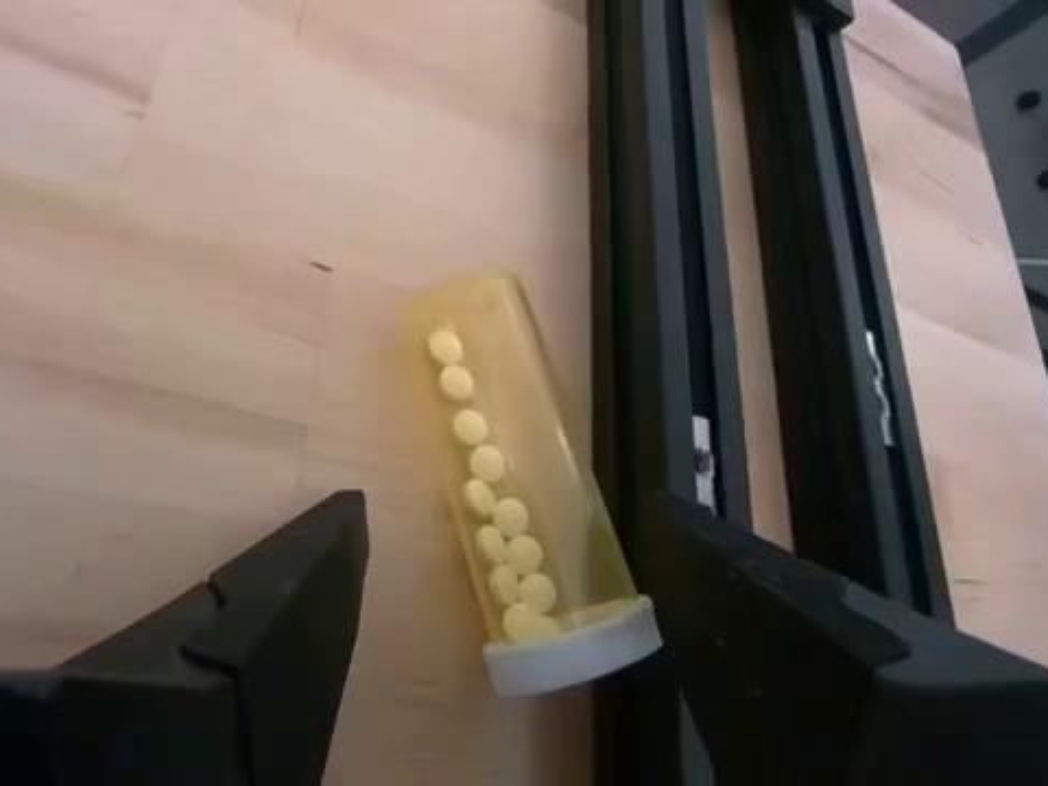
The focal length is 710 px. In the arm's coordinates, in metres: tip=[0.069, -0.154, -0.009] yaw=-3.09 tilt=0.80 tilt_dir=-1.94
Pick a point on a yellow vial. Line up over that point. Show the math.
Yellow vial: pixel (525, 481)
Where the gripper would land: (511, 513)
Offset right in the picture: about 0.002 m
Offset up in the picture: about 0.005 m
Picture right, in the arm's axes = (cos(yaw), sin(yaw)) = (cos(-3.09), sin(-3.09)) = (-0.999, -0.052)
Picture up, in the arm's axes = (-sin(yaw), cos(yaw)) = (0.052, -0.999)
Move = offset right * picture right + offset up * picture up = 0.002 * (-0.999, -0.052) + 0.005 * (0.052, -0.999) = (-0.002, -0.005) m
Goal = tip + move = (0.069, -0.154) + (-0.002, -0.005) = (0.067, -0.159) m
Distance to move = sqrt((-0.002)^2 + (-0.005)^2) = 0.005 m
Lined up already (within 0.02 m)? 0.005 < 0.02, so yes
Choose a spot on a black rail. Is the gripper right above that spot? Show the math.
Black rail: pixel (634, 284)
Where the gripper would land: (511, 513)
Offset right in the picture: about 0.027 m
Offset up in the picture: about 0.046 m
Picture right, in the arm's axes = (cos(yaw), sin(yaw)) = (cos(-3.09), sin(-3.09)) = (-0.999, -0.052)
Picture up, in the arm's axes = (-sin(yaw), cos(yaw)) = (0.052, -0.999)
Move = offset right * picture right + offset up * picture up = 0.027 * (-0.999, -0.052) + 0.046 * (0.052, -0.999) = (-0.025, -0.047) m
Goal = tip + move = (0.069, -0.154) + (-0.025, -0.047) = (0.044, -0.201) m
Distance to move = sqrt((-0.025)^2 + (-0.047)^2) = 0.053 m
Lined up (within 0.02 m)? 0.053 >= 0.02, so no
